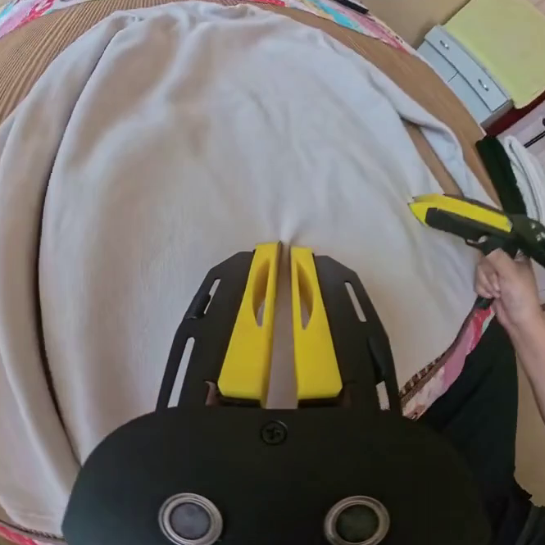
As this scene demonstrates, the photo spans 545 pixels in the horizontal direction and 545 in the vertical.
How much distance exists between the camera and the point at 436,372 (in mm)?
220

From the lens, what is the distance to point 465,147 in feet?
1.517

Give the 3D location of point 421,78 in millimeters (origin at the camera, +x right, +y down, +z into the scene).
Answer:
(547, -703, 543)

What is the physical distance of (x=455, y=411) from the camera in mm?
295

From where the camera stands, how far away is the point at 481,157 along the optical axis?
49.9 centimetres

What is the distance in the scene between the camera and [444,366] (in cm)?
23.0

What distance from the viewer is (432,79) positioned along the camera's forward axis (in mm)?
602

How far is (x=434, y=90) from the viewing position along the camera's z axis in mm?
551

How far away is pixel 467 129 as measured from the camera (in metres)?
0.543

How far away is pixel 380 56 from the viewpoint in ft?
1.539
